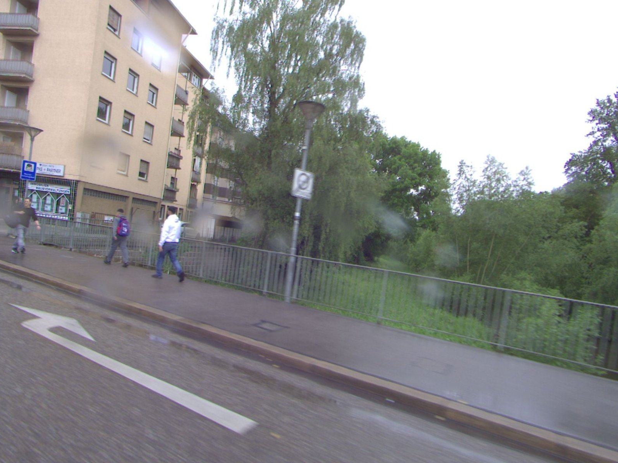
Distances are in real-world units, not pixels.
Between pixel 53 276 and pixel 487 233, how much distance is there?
34422 mm

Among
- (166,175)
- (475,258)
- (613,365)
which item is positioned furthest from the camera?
(166,175)

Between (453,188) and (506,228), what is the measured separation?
20.8 ft

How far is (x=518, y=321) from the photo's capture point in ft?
55.7

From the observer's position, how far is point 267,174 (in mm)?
21552

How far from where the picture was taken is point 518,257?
112ft

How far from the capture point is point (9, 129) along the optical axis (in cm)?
2430

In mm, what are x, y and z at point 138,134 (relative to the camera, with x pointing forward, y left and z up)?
(28496, 12862, 6997)

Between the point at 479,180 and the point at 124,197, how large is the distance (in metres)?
32.4

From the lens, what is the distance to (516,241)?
3580 centimetres

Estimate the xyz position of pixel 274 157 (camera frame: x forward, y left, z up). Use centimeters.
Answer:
(2208, 198, 409)

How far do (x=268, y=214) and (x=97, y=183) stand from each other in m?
11.4

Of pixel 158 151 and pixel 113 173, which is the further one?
pixel 158 151

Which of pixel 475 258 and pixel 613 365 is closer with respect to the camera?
pixel 613 365

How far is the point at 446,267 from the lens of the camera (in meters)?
35.5

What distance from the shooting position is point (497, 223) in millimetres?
32558

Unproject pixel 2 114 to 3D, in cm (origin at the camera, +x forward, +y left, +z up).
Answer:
(2375, 1943, 713)

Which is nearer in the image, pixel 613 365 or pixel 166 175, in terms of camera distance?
pixel 613 365

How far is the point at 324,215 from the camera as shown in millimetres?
25274

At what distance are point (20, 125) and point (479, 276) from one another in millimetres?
37100

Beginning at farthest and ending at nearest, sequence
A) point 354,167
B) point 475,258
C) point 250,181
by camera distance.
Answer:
point 475,258, point 250,181, point 354,167

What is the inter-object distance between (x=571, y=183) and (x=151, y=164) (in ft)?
247

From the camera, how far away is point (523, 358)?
14.1m
